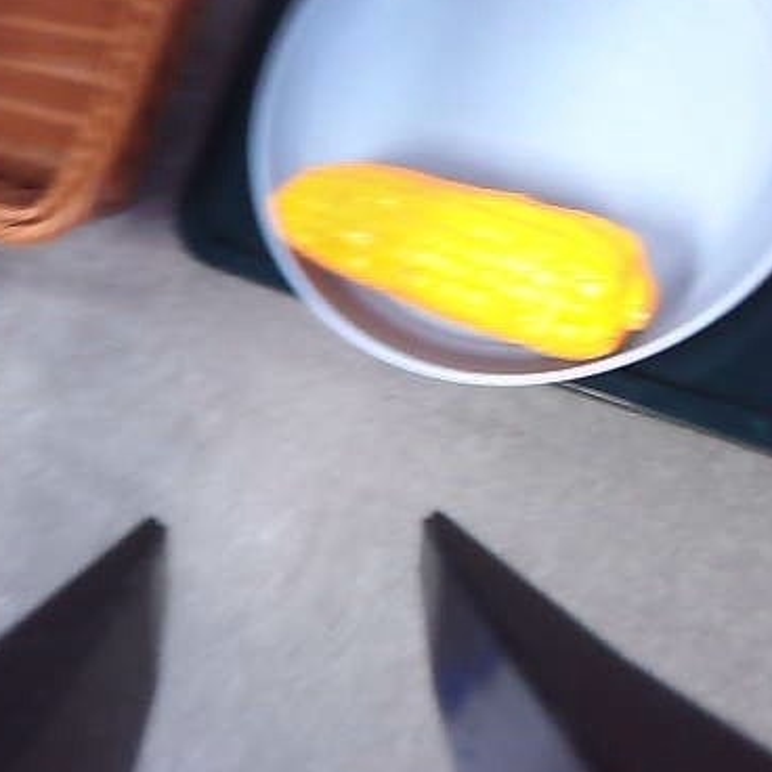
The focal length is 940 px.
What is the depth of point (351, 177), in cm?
32.4
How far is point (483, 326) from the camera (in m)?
0.300
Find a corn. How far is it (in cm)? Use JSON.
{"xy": [554, 280], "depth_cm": 27.7}
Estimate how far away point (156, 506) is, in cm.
37.4
